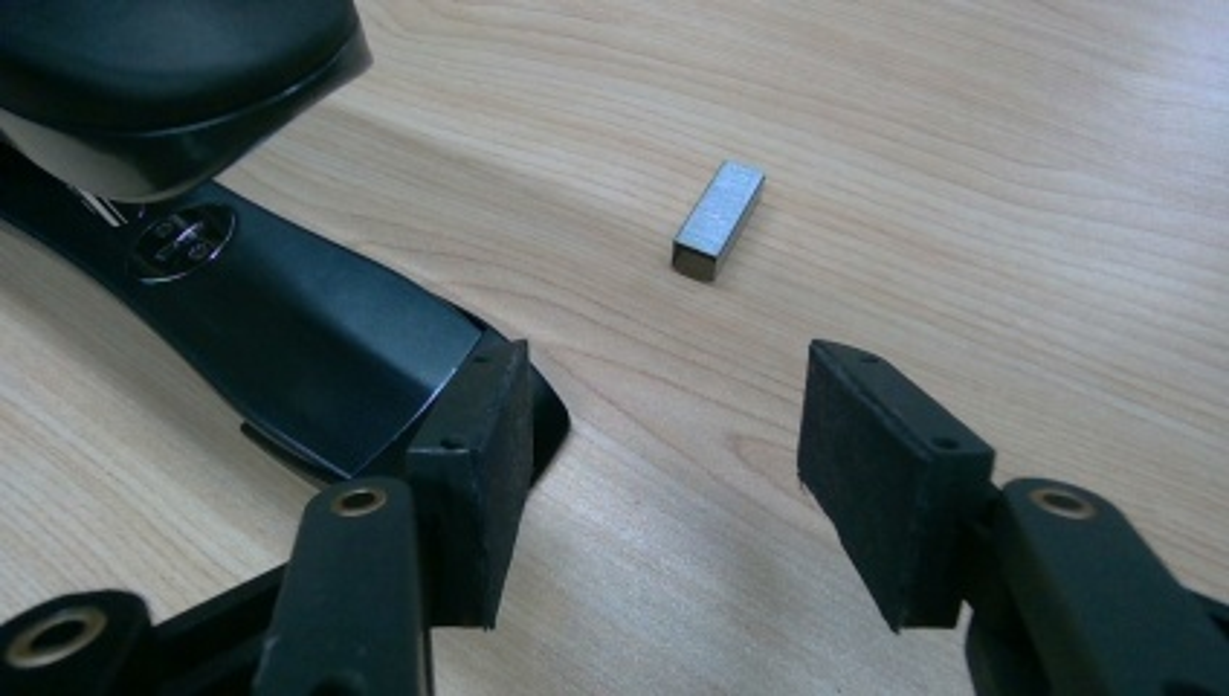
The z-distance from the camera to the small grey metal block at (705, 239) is 0.163 meters.
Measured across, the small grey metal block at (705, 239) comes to 0.013 meters.
